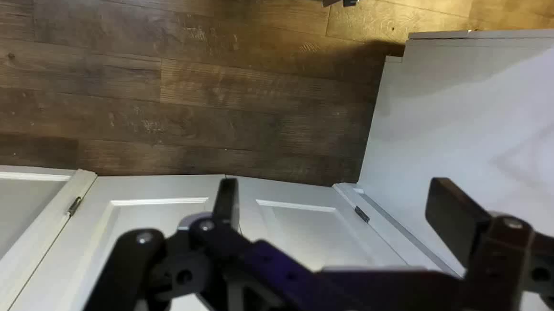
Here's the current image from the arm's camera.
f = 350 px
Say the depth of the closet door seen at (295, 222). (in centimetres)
approx. 110 centimetres
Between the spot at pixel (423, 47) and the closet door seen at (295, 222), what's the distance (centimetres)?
approx. 73 centimetres
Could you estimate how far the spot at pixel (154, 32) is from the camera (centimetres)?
approx. 118 centimetres
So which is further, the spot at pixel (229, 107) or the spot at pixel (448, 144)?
the spot at pixel (229, 107)
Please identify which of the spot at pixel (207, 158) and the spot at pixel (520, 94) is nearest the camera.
the spot at pixel (520, 94)
